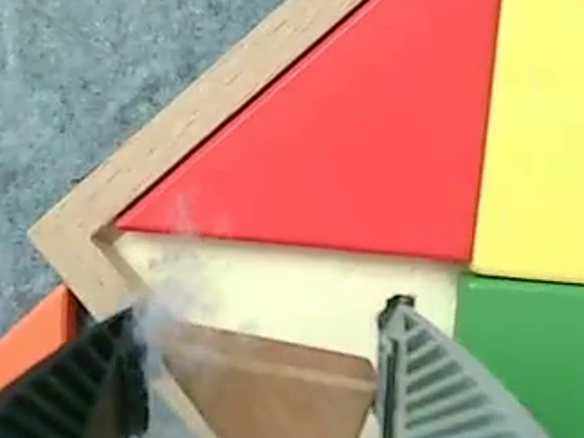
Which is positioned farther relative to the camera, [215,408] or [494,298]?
[494,298]

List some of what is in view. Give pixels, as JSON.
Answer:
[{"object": "brown triangle", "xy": [274, 417]}]

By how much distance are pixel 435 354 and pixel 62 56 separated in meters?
0.10

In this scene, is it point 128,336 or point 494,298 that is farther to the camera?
point 494,298

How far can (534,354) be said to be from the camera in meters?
0.15

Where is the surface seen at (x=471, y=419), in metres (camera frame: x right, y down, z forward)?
(0.021, 0.024, 0.100)

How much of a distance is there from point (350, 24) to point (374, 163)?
1.00 inches

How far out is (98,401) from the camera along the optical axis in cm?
10.5

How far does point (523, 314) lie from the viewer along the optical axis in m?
0.15

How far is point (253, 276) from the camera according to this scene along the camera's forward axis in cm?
16.3

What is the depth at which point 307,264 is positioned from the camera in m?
0.16

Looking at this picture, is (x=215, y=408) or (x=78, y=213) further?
(x=78, y=213)

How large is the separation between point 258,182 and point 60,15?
54mm

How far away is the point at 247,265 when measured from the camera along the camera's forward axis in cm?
16.3

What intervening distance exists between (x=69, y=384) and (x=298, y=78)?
0.07 m

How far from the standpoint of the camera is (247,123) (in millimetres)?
152

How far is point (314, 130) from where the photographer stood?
5.95 inches

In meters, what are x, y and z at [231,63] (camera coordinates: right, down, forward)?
(-0.011, -0.029, 0.151)
